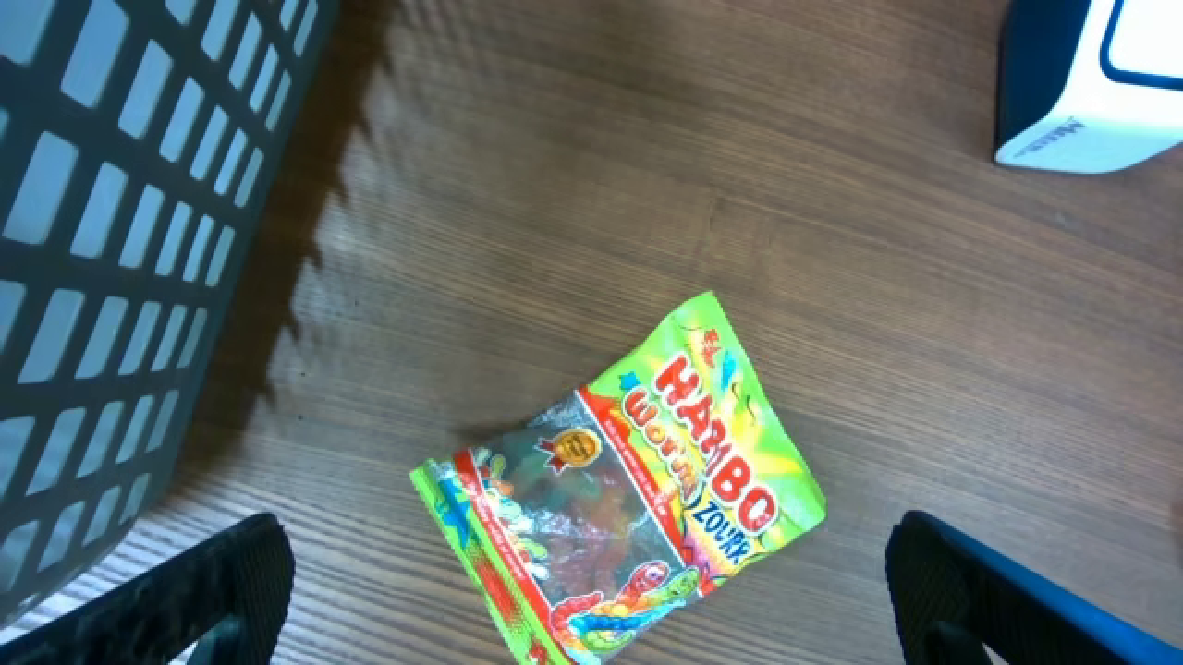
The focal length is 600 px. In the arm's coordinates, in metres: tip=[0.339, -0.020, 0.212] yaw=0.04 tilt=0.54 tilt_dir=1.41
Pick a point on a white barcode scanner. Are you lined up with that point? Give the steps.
White barcode scanner: pixel (1091, 67)
Going straight down, the gripper lands at: (541, 432)
Error right in the image ≈ 0.270 m
Error up in the image ≈ 0.185 m
Image right, in the arm's axes = (cos(yaw), sin(yaw)) = (cos(0.04), sin(0.04)) = (0.999, 0.040)
Image up, in the arm's axes = (-sin(yaw), cos(yaw)) = (-0.040, 0.999)
Move = error right × image right + error up × image up = 0.270 × (0.999, 0.040) + 0.185 × (-0.040, 0.999) = (0.262, 0.196) m
Target = tip + move = (0.339, -0.020) + (0.262, 0.196) = (0.601, 0.176) m
Length of the move = √(0.262² + 0.196²) = 0.327 m
Lined up (within 0.02 m)? 0.327 ≥ 0.02, so no
